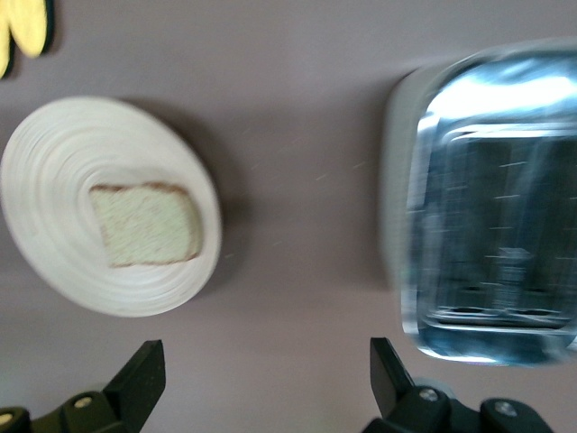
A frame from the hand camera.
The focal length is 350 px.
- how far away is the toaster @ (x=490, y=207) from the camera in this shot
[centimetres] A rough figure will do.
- The depth is 26 centimetres.
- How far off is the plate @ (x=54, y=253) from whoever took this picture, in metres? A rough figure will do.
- Around 0.51 metres.
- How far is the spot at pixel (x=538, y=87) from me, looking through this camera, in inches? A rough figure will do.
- I'd estimate 8 inches.
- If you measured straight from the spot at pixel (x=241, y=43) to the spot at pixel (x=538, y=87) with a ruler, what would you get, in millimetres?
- It's about 303 millimetres.
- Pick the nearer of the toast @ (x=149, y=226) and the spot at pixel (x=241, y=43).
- That's the spot at pixel (x=241, y=43).
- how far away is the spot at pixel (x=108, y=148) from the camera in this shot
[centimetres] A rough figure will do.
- It's roughly 44 centimetres from the lens.
